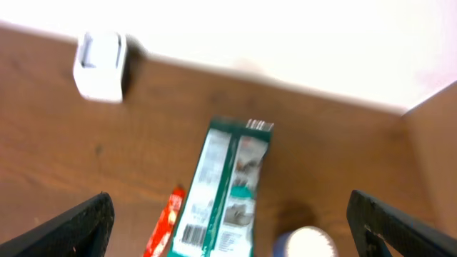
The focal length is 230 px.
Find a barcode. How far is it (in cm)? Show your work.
Position in the image: (193, 238)
Edges: (183, 232), (204, 237)
Span in pixels = √((204 - 183)² + (237 - 232)²) = 22 px
Real span ≈ 3.5 cm
Depth = focal length × real span / span in pixels = 230 × 3.5 / 22 = 36.6 cm
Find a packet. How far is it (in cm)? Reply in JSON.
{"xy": [215, 229], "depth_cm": 39.2}
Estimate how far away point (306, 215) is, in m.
0.468
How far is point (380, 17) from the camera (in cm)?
43.8
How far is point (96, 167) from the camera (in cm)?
43.8
